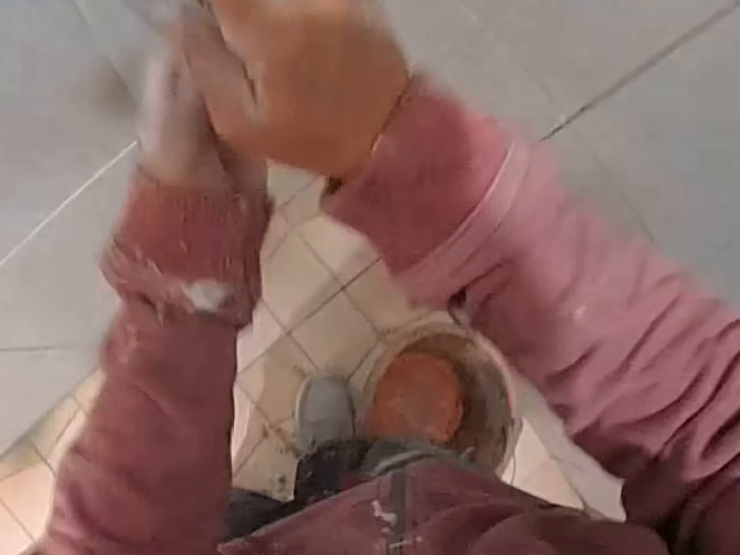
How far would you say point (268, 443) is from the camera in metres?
1.161

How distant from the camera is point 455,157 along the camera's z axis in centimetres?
24.9

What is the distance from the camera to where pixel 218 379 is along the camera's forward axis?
1.074 feet

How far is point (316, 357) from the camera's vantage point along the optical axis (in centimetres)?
120.2

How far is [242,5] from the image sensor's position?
20.6cm

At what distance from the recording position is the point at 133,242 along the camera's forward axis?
0.325 m

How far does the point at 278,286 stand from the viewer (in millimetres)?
1201

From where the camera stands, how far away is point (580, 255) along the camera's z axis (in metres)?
0.256
